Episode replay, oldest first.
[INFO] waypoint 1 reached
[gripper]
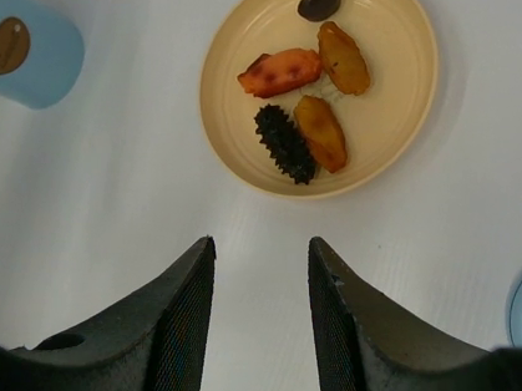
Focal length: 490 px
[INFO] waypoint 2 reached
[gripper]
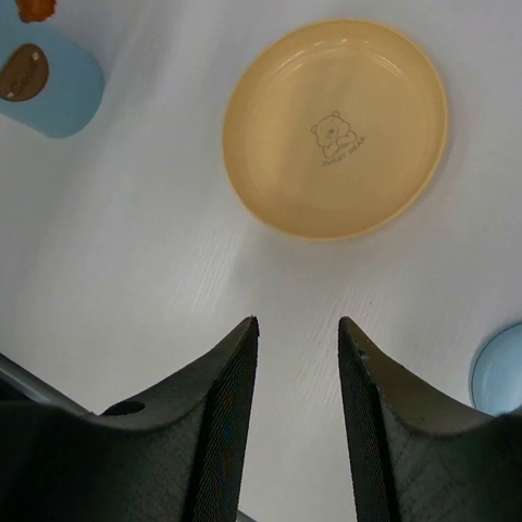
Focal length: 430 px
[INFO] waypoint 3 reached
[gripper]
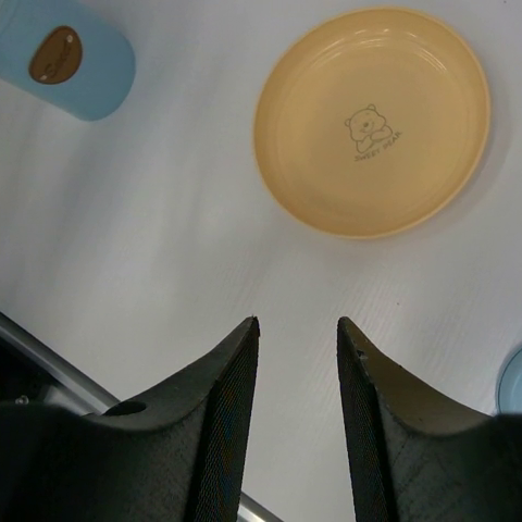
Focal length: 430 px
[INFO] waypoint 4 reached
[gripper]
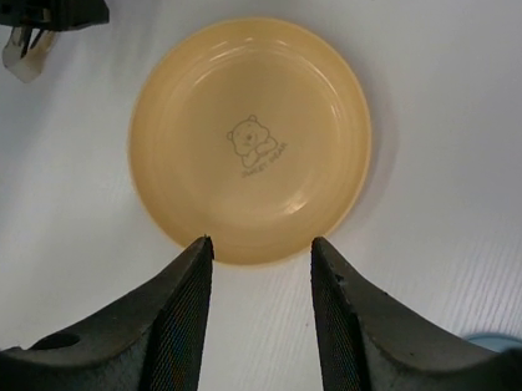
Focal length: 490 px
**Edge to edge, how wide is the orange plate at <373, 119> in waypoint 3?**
It's about 19.6cm across.

